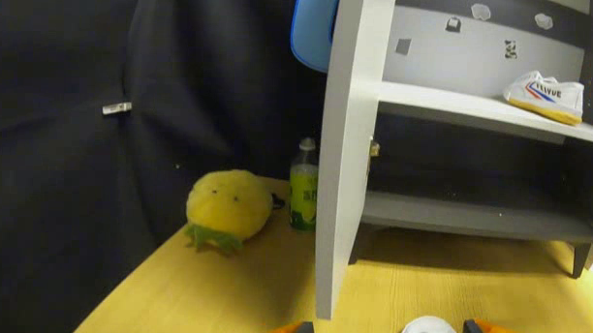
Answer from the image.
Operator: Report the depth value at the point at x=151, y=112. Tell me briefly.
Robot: About 861 mm.
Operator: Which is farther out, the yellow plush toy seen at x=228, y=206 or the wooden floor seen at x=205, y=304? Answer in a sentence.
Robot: The yellow plush toy is farther.
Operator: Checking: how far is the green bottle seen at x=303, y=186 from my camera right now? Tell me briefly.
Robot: Approximately 569 mm.
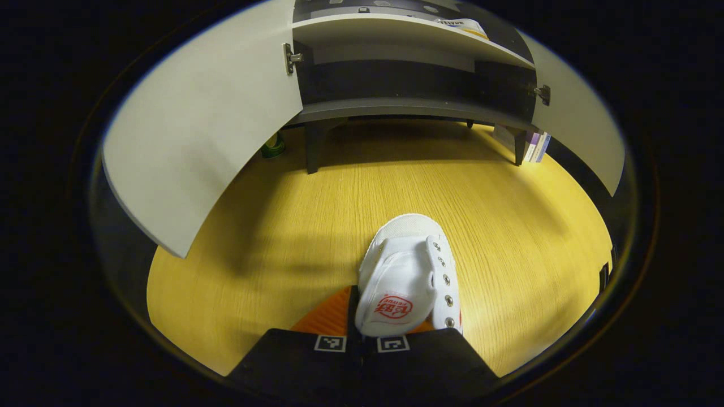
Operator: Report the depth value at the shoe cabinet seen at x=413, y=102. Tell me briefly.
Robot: About 227 mm.
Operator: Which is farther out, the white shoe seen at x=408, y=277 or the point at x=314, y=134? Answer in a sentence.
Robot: The point at x=314, y=134 is farther.
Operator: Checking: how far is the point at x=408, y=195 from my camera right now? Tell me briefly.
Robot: Approximately 254 mm.
